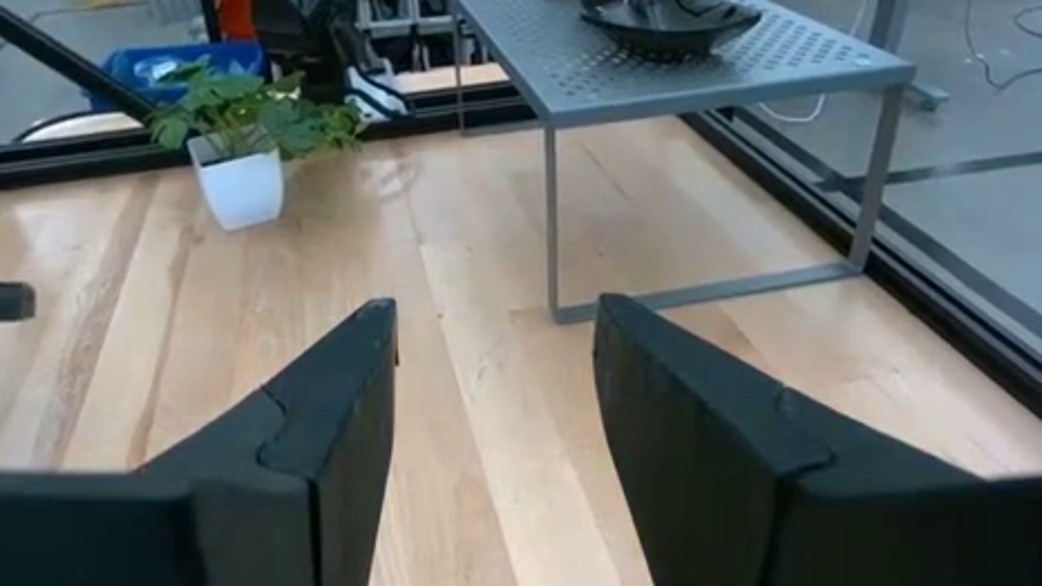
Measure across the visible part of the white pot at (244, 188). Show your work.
Real span ≈ 6.7 cm
Edges: (201, 188), (281, 165)
Span in the image = √((281 − 201)² + (188 − 165)²) = 83 px
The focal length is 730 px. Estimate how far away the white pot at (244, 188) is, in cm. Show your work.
Depth = focal length × real span ÷ span in the image = 730 × 6.7 ÷ 83 = 58.9 cm
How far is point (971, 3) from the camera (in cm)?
353.8
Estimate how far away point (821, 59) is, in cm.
45.2
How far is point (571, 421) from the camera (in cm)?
41.3
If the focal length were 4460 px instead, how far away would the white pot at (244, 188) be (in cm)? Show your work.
Depth = focal length × real span ÷ span in the image = 4460 × 6.7 ÷ 83 = 360.0 cm
